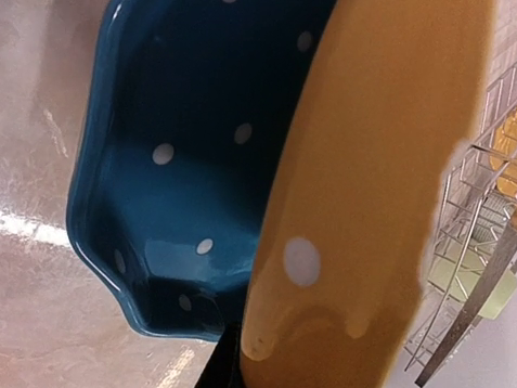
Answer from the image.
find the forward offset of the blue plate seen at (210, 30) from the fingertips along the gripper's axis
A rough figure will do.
45 millimeters

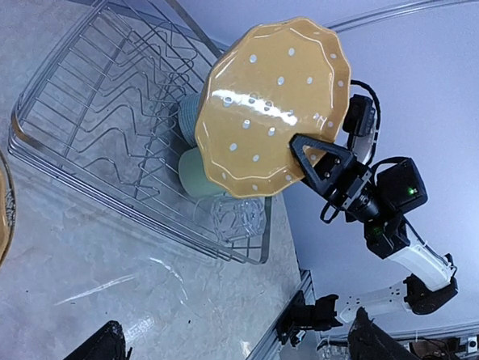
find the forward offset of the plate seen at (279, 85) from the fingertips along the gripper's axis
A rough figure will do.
208 millimeters

